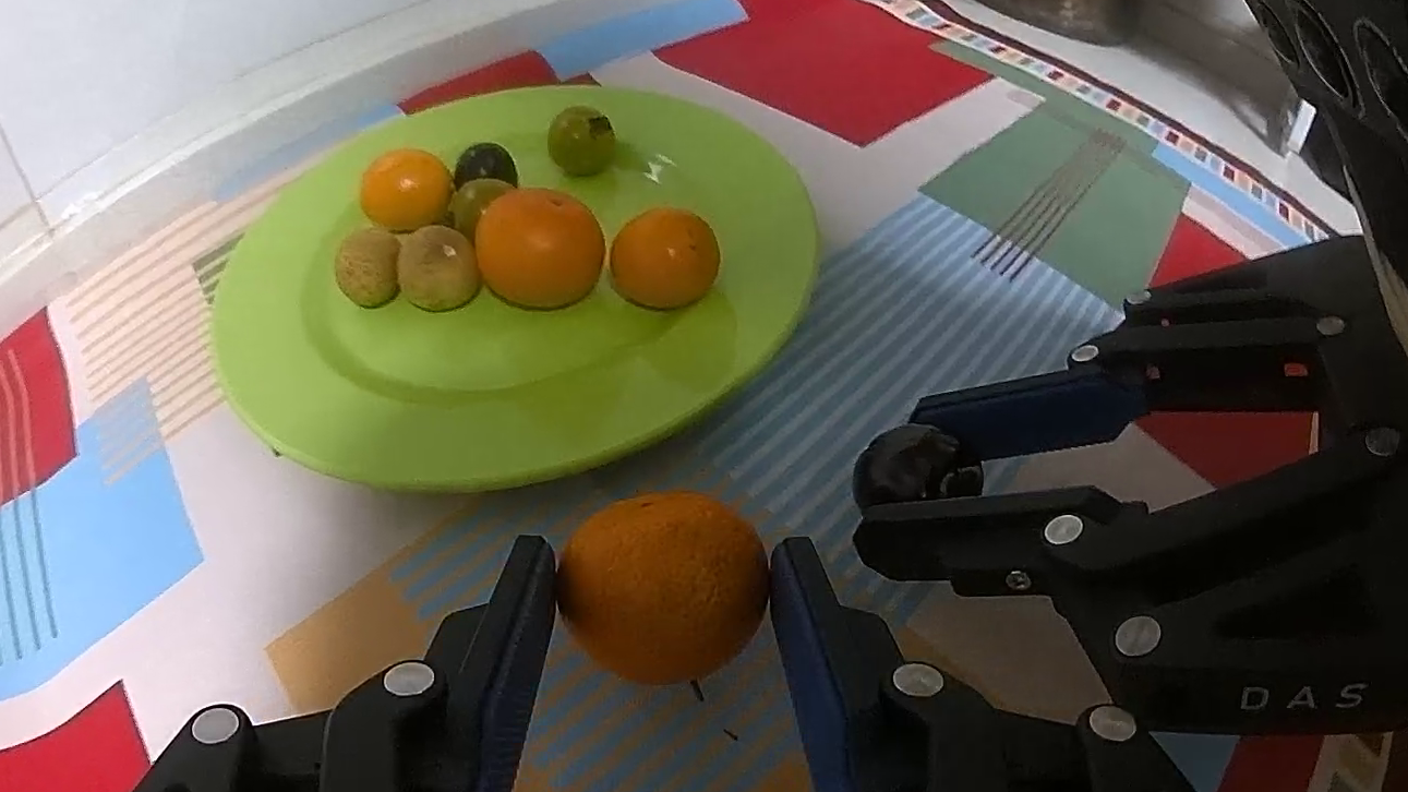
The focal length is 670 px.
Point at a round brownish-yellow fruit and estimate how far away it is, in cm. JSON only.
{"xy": [660, 586], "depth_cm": 11.1}
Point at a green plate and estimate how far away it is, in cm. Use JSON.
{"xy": [491, 394], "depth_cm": 18.9}
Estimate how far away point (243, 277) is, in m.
0.210
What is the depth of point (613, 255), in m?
0.202
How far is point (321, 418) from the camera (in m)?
0.171
